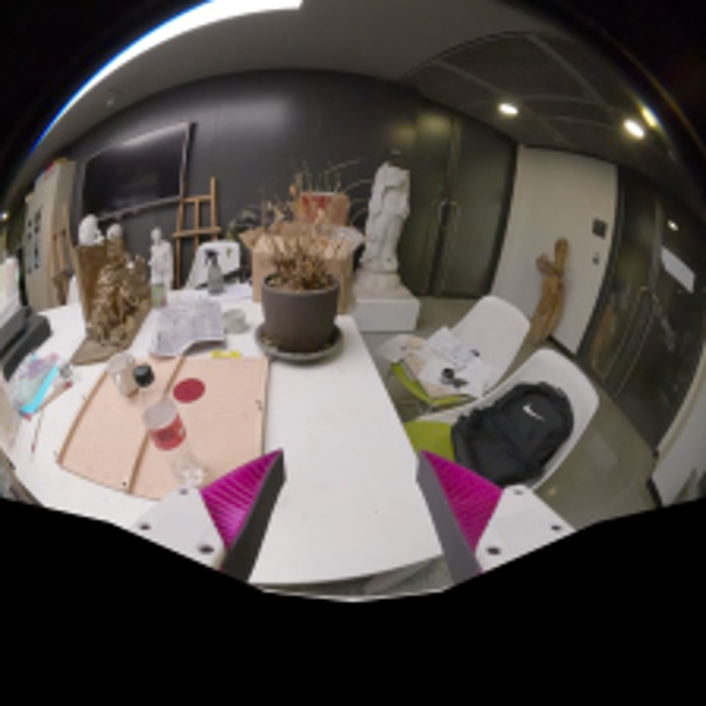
depth from camera for the tan board near (225, 423)
I need it in cm.

approximately 53.2 cm

Along the viewing direction, how far away is the red disc near (187, 392), in cm?

approximately 58.6 cm

Let me know the depth of the potted plant near (304, 285). I need it in cm.

approximately 71.5 cm

Farther one, the black backpack near (521, 427) or point (354, 168)?

point (354, 168)

What distance separates point (206, 156) from the camera, in cm?

approximately 178.1 cm

How far off is point (307, 382) from whoever took this picture, in cm?

approximately 68.9 cm

Is point (250, 392) located more distant from the camera compared to point (266, 137)? Yes or no?

no

Looking at this photo, what's the depth of point (449, 178), in cm?

approximately 265.9 cm

